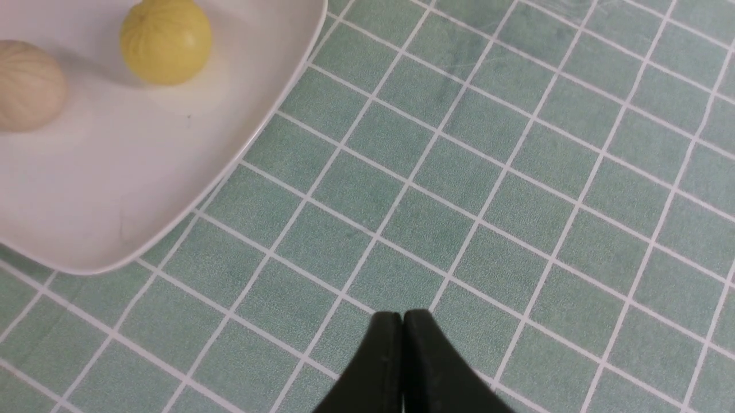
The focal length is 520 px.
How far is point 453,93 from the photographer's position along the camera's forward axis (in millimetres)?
353

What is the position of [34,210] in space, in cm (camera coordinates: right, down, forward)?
(-20.1, -0.3, 30.5)

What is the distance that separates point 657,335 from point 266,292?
0.23 meters

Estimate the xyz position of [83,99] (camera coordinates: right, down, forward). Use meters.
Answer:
(-0.186, -0.074, 0.330)

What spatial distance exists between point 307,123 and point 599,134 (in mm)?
194

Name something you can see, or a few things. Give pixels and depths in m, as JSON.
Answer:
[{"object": "beige bun", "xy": [28, 85], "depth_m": 0.292}, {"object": "white plate", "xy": [115, 194], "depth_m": 0.310}, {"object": "pale yellow bun", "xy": [165, 41], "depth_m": 0.299}]

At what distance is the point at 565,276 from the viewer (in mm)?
315

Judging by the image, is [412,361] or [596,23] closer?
[412,361]

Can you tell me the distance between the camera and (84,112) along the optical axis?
327mm

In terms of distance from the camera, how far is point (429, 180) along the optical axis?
332mm

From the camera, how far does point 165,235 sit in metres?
0.31

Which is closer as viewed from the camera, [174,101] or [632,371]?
[632,371]

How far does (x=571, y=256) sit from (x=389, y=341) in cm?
25.0

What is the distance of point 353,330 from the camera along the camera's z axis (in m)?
0.30

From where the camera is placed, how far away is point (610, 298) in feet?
1.02

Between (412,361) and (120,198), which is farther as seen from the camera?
(120,198)

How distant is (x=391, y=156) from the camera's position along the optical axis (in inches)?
13.24

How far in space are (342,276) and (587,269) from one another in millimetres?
148
